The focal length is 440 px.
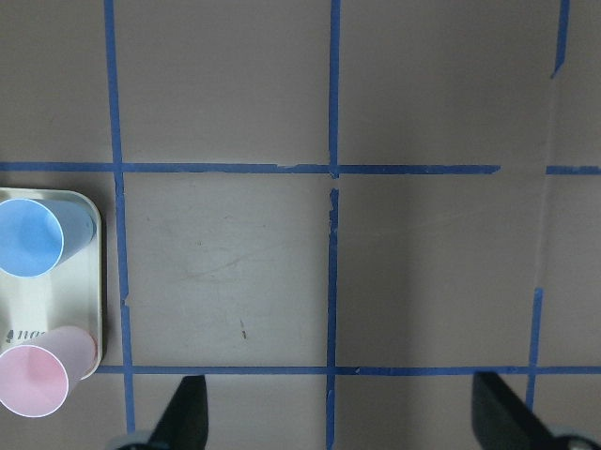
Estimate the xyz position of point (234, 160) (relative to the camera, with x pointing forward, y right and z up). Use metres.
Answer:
(0.485, -0.077, 0.074)

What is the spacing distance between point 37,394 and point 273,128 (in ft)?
1.243

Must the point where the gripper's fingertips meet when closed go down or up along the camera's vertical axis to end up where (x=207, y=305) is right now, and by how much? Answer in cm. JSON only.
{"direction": "down", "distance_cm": 3.4}

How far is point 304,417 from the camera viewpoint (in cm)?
52.8

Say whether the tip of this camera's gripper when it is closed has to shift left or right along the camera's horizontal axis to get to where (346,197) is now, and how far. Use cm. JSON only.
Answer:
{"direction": "right", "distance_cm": 3.7}

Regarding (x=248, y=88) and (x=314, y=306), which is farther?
(x=314, y=306)

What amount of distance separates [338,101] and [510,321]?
0.324 meters

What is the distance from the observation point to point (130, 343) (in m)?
0.514

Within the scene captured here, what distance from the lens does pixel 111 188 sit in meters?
0.488

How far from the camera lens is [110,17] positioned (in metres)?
0.463

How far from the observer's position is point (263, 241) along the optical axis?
1.632 feet

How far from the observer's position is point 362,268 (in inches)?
19.77

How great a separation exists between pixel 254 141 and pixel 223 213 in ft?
0.290

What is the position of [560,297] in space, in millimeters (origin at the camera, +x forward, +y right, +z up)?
(508, 300, -83)

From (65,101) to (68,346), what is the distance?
0.866ft

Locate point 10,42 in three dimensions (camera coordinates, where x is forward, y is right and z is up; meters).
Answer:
(0.466, -0.315, 0.199)

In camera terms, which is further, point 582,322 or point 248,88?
point 582,322

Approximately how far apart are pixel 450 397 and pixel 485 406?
0.437 m

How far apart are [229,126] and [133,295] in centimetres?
22.5

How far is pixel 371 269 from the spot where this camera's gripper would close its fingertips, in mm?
349

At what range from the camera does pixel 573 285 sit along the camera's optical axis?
506 mm

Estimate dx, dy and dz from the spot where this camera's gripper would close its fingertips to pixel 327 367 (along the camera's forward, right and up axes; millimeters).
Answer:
(359, 16, -111)

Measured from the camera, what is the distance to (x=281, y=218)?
494 mm

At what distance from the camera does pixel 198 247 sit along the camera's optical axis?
19.62 inches
